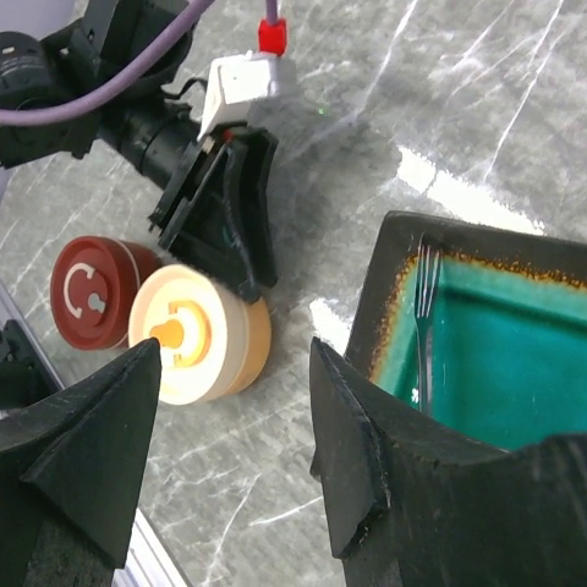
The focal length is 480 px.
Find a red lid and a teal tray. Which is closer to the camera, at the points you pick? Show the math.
Red lid: pixel (100, 272), depth ~ 47.2 cm
Teal tray: pixel (532, 311), depth ~ 29.2 cm
Compare the depths: 29.2 < 47.2
Answer: teal tray
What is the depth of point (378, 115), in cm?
37.0
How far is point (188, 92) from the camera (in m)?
0.494
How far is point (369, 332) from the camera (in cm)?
34.3
